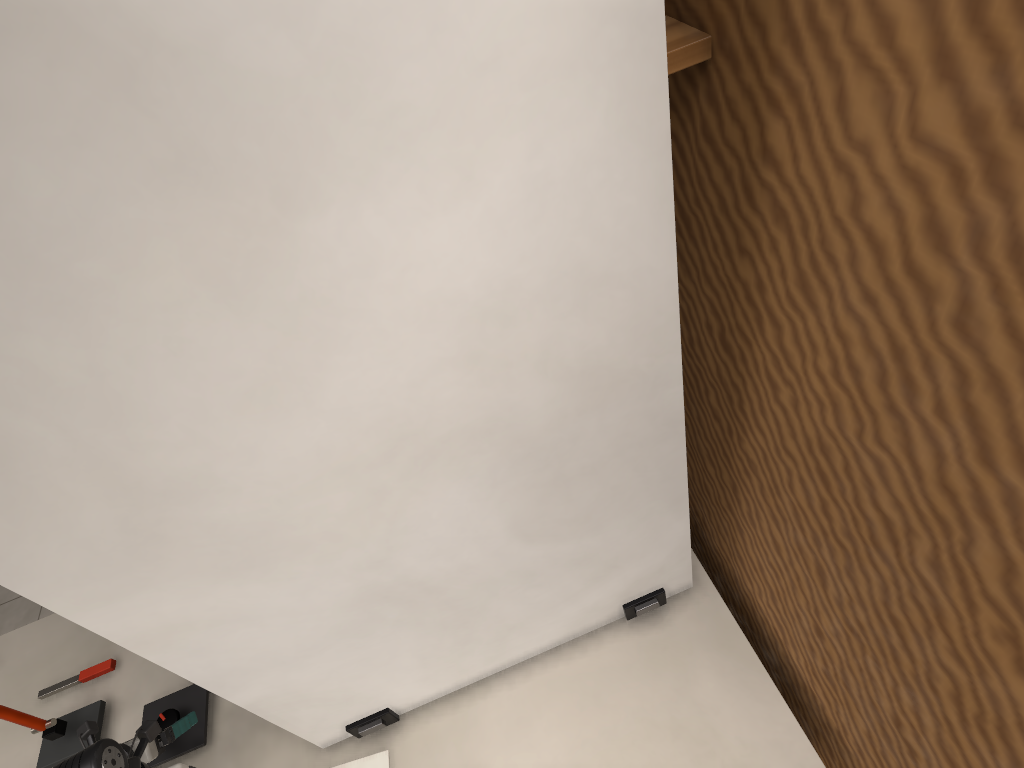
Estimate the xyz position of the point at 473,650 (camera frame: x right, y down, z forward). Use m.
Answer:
(-0.072, 0.499, 1.133)

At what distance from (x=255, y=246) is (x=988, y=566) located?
0.672m

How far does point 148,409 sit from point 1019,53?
69.8 cm

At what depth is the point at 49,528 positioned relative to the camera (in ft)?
2.073

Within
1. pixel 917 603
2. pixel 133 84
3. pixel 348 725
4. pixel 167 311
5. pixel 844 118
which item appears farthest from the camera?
pixel 348 725

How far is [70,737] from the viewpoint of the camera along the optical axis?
1327 millimetres

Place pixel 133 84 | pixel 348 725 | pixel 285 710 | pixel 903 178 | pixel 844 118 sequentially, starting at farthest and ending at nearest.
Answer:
pixel 348 725
pixel 285 710
pixel 844 118
pixel 903 178
pixel 133 84

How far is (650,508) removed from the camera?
0.990 m

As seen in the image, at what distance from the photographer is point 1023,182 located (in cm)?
35.3

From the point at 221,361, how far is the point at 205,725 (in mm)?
1107

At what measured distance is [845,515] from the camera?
27.92 inches

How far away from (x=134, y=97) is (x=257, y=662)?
0.819 meters

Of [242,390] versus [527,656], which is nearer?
[242,390]

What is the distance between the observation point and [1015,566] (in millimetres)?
480

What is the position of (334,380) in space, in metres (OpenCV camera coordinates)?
(-0.182, -0.004, 0.620)

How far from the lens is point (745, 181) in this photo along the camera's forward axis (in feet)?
2.076

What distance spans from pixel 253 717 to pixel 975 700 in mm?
1289

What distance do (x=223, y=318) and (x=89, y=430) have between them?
0.583ft

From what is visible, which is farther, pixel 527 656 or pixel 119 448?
pixel 527 656

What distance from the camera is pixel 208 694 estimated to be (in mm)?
1338

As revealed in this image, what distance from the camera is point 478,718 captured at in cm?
118.5

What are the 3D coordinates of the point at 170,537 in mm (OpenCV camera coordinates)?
(-393, 176, 695)
